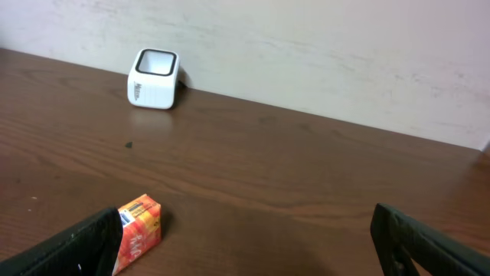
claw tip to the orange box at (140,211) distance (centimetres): 16
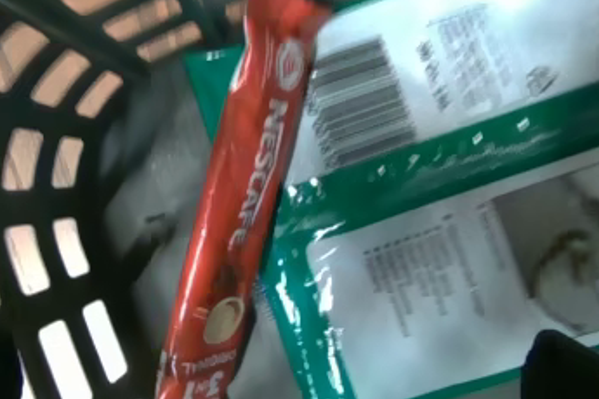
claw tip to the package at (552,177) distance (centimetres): 13
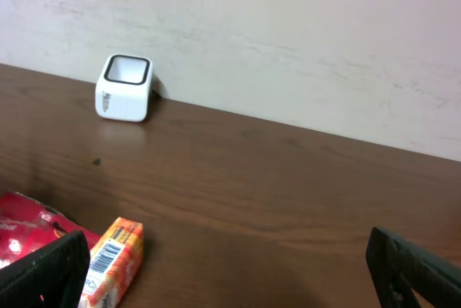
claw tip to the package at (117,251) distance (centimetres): 15
